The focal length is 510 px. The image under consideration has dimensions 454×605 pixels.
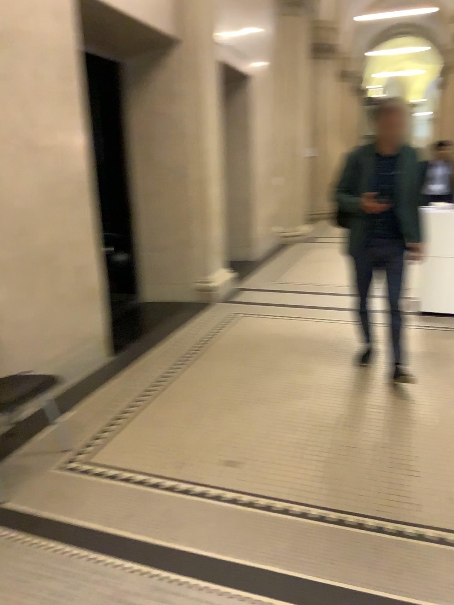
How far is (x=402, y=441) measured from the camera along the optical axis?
2.76 meters

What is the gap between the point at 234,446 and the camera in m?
2.77

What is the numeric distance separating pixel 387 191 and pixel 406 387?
133 centimetres

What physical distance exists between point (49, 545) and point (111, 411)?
1176mm

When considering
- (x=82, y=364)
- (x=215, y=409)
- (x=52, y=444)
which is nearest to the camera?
(x=52, y=444)

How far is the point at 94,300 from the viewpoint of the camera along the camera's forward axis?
148 inches

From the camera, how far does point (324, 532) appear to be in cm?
209

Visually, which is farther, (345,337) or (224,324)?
(224,324)

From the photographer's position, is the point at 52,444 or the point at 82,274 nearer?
the point at 52,444

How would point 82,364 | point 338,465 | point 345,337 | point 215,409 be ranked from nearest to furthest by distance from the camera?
1. point 338,465
2. point 215,409
3. point 82,364
4. point 345,337

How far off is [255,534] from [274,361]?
76.4 inches

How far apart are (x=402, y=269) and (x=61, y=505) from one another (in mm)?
2548

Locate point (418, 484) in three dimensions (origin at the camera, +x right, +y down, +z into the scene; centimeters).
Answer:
(90, 87, 239)

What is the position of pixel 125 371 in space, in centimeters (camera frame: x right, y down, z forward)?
(-78, 53, 383)

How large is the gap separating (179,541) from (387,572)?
82 cm

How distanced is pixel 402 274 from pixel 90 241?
222 centimetres

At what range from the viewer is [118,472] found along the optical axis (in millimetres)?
2547

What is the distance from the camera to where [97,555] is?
202 centimetres

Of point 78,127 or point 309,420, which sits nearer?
point 309,420

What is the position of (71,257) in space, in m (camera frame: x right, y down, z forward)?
(-1.12, -0.31, 3.60)

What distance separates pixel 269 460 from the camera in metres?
2.62

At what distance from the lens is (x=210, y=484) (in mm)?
2418

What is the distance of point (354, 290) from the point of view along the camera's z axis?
3.74m
